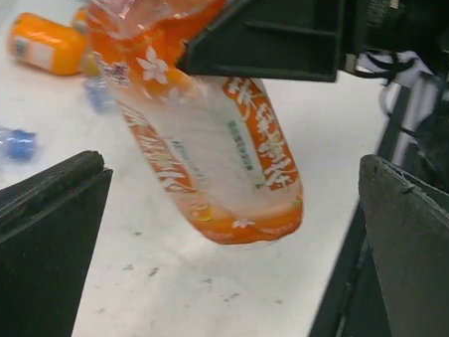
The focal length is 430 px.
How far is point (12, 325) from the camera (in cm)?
9.0
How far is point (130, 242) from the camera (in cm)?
43.1
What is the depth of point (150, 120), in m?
0.201
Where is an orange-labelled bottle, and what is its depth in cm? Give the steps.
Pixel: (47, 45)
Edges: (40, 67), (55, 23)
Span in the image = sqrt((55 - 40)^2 + (67 - 23)^2) = 46 px
Actual span ≈ 6.1 cm
Distance from the camera = focal length * actual span / span in the image = 430 * 6.1 / 46 = 57.0 cm
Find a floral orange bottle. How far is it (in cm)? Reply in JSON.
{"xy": [202, 119], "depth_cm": 19.7}
